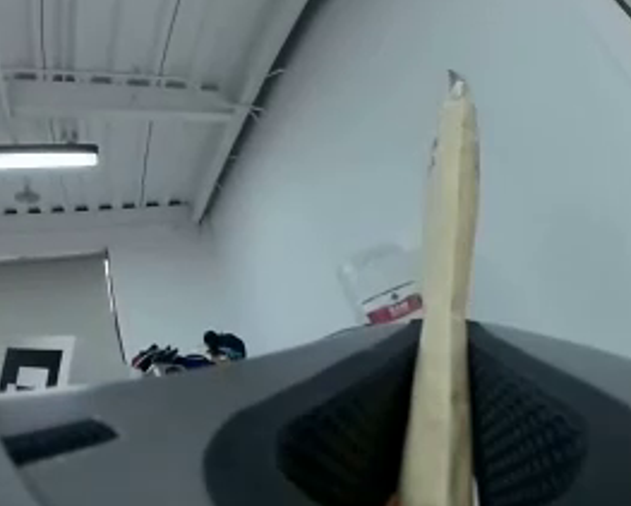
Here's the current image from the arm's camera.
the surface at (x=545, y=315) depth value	0.96 m
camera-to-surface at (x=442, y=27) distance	1.06 m
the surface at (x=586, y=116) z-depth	0.71 m
